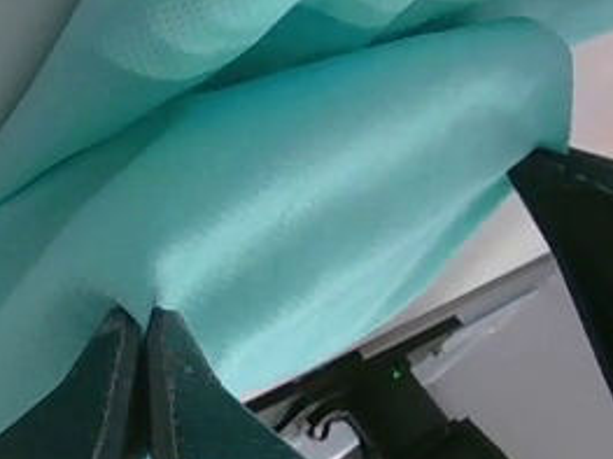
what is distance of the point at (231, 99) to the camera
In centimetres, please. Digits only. 18.4
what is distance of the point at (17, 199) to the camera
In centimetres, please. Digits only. 17.3
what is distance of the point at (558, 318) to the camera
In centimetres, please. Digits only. 100.6
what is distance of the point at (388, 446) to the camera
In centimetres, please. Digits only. 73.2
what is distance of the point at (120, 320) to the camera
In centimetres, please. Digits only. 13.1
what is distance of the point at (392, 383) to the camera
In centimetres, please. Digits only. 75.3
